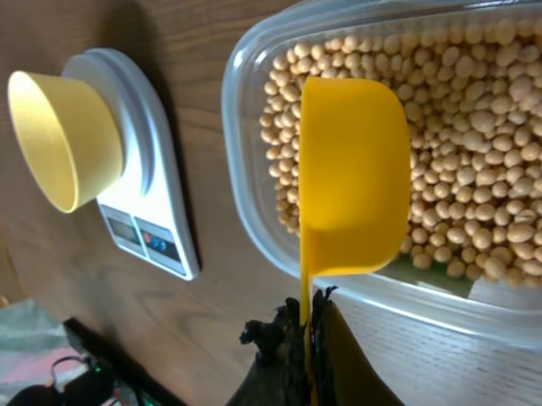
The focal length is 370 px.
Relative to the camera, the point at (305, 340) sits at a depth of 7.8 cm.
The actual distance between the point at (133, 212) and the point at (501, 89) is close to 34.7 cm.
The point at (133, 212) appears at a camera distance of 38.6 cm.
